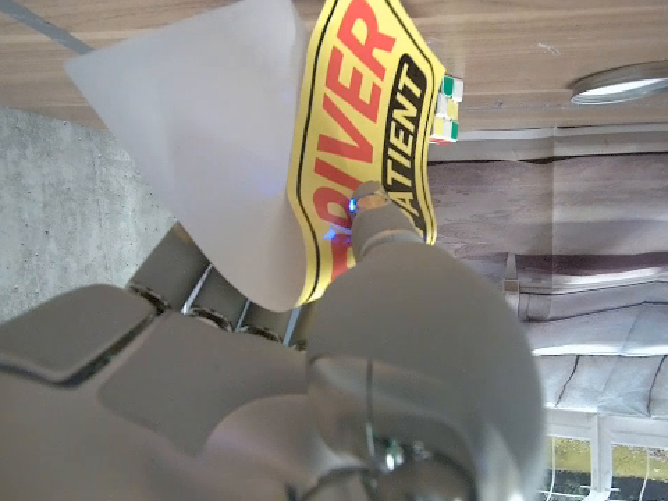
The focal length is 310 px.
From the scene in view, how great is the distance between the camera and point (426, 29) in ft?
0.743

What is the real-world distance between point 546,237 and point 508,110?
261 millimetres

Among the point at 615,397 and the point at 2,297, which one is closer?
the point at 2,297

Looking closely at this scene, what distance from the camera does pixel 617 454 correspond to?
768mm

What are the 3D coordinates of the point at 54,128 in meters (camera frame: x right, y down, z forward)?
(-0.437, -0.176, 0.441)

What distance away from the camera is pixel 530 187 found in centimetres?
63.4

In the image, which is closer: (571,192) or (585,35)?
(585,35)

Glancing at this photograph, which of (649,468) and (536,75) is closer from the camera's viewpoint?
(536,75)

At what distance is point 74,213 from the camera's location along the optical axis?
47.9 centimetres

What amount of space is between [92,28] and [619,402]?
1098 mm

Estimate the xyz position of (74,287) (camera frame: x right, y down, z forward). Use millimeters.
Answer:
(-439, 58, 475)

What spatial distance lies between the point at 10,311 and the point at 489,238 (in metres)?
0.789

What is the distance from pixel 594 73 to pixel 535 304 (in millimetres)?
403

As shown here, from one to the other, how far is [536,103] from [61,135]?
2.302ft

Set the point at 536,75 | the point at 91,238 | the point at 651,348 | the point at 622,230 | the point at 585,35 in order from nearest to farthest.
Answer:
1. the point at 585,35
2. the point at 536,75
3. the point at 91,238
4. the point at 622,230
5. the point at 651,348

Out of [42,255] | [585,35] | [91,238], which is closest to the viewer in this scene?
[585,35]

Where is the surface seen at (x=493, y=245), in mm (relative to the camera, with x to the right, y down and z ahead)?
(307, -8, 643)

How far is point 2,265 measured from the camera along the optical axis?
1.174 ft

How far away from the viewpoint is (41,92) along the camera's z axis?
1.035 ft

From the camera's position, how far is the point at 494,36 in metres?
0.244

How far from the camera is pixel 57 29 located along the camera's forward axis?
0.195 m

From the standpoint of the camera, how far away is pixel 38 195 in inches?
16.16

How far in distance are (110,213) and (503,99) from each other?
679 mm
